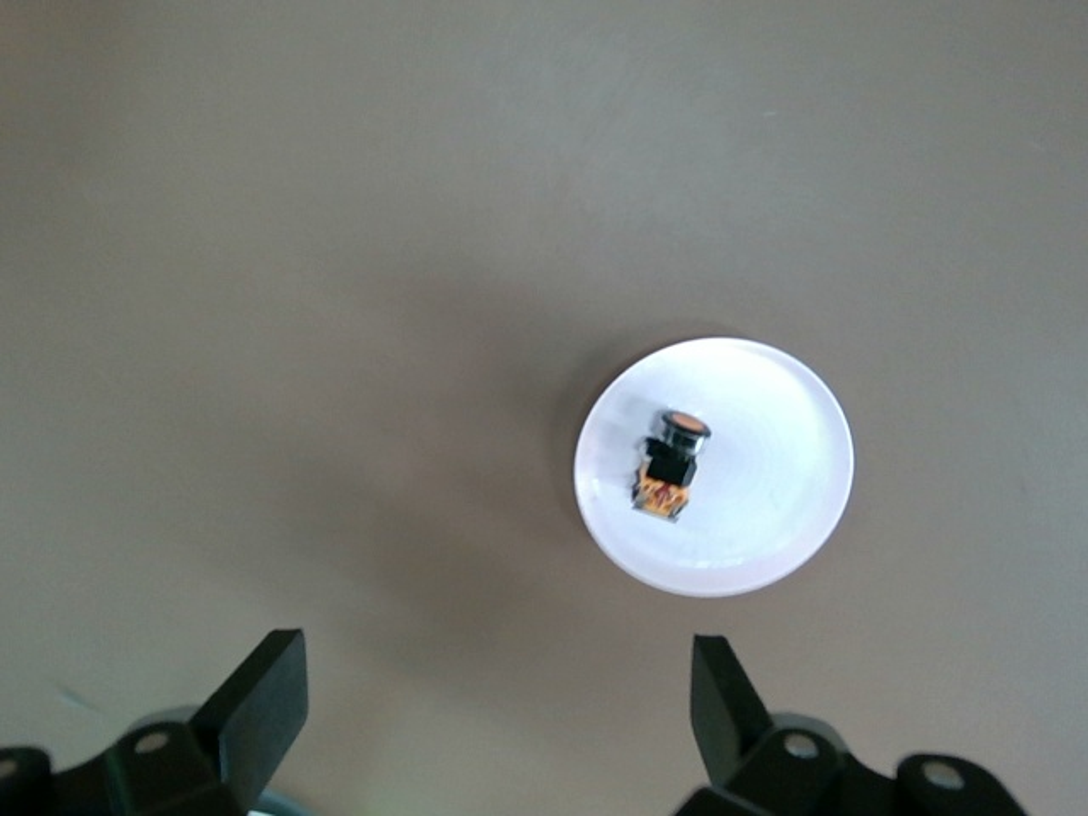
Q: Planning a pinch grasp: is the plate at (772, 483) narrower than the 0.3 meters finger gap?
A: yes
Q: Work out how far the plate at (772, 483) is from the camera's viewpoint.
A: About 0.455 meters.
